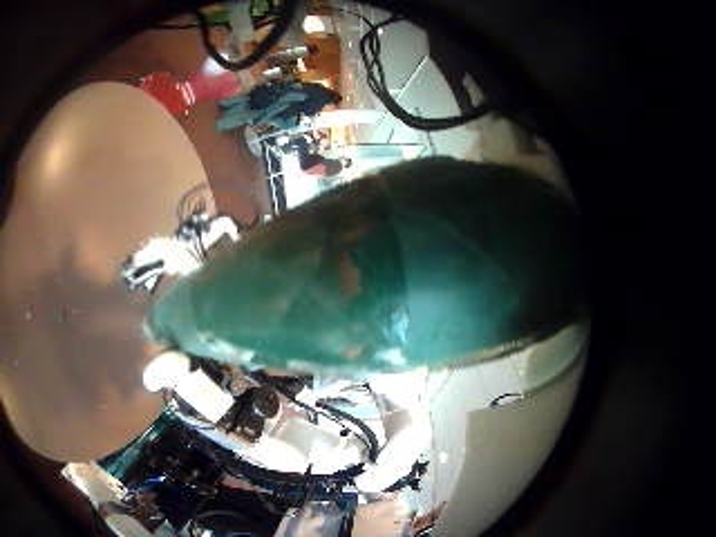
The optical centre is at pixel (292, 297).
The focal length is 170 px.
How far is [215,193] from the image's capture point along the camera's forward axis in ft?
4.878

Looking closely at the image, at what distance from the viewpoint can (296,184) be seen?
283.6cm

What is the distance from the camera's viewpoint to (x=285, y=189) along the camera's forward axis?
288.6 centimetres

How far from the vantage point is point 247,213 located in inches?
80.59

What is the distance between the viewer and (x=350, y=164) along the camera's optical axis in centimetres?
202.6

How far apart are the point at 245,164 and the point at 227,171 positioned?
0.568m

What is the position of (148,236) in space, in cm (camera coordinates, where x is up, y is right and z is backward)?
(14.7, -34.0, -30.5)

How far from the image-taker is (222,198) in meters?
1.577

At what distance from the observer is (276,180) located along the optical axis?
2.682 metres

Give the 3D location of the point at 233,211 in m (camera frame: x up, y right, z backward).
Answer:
(1.018, -0.681, -1.774)

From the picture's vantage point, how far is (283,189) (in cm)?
284.8

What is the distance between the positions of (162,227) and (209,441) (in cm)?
70.2

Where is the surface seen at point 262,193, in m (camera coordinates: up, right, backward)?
(1.781, -0.492, -2.546)

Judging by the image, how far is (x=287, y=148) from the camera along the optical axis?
224.3 centimetres
